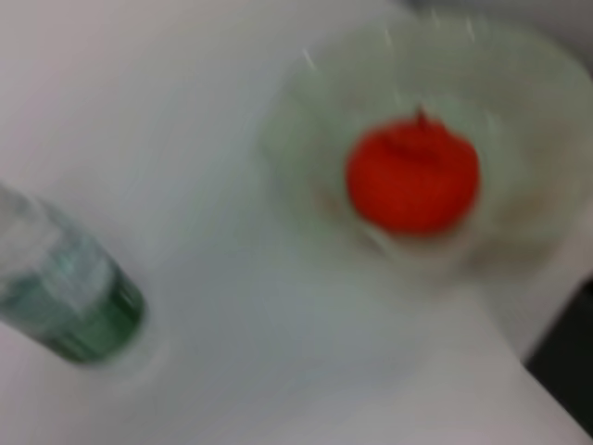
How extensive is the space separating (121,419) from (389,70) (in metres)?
0.31

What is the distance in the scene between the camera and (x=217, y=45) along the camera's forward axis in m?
0.51

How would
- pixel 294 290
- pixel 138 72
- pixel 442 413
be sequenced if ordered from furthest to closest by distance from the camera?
pixel 138 72, pixel 294 290, pixel 442 413

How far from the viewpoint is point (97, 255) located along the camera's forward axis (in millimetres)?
295

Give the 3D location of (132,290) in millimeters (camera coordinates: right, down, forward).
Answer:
(-102, 40, 337)

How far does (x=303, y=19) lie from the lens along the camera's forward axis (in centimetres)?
51.1

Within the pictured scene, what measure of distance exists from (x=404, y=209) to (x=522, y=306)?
0.09 metres

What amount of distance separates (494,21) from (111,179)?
0.31 m

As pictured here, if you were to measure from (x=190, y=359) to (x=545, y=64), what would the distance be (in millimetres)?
302

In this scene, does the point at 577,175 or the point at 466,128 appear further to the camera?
the point at 466,128

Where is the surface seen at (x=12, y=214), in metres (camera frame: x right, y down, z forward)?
(-0.125, -0.004, 0.244)

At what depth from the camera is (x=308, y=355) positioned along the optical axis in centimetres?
33.9

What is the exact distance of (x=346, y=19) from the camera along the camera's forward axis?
443 mm

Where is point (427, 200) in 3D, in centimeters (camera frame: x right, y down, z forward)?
(7.7, -1.4, 34.6)

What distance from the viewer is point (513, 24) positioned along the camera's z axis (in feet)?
1.34

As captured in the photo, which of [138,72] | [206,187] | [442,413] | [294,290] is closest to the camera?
[442,413]

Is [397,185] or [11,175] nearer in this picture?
[397,185]

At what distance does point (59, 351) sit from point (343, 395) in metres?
0.16

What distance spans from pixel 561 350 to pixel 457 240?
0.11m

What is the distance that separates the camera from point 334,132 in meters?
0.42

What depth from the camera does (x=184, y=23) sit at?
53.0cm

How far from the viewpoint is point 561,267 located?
350 mm

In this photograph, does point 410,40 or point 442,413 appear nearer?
point 442,413
